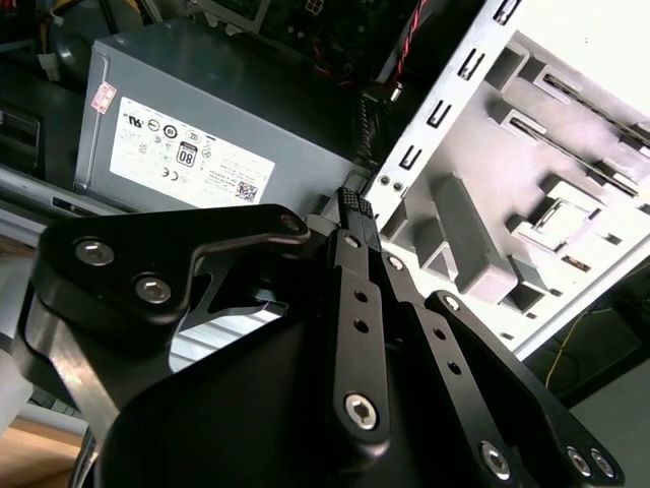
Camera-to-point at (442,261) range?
0.397 m

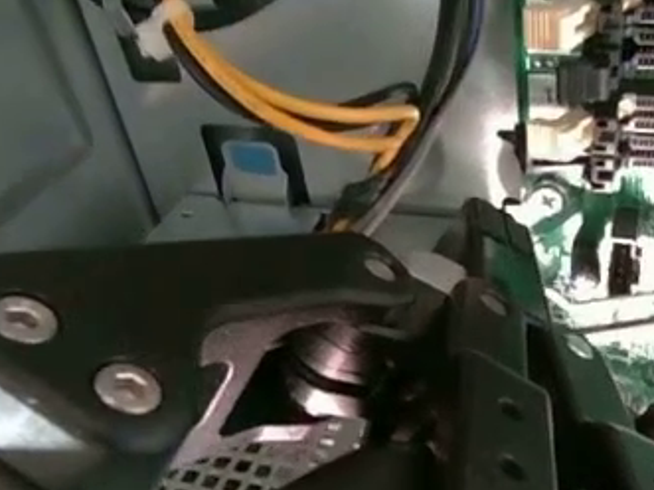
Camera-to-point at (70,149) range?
0.193 m

